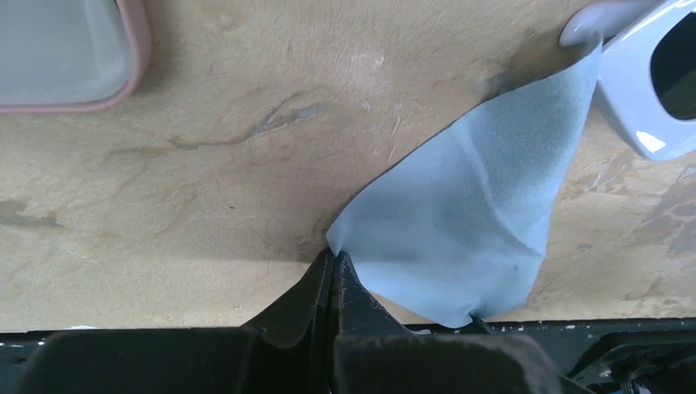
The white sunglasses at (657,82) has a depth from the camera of 3.7 inches.
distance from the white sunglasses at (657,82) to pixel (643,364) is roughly 11.8 inches
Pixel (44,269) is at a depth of 5.0 inches.
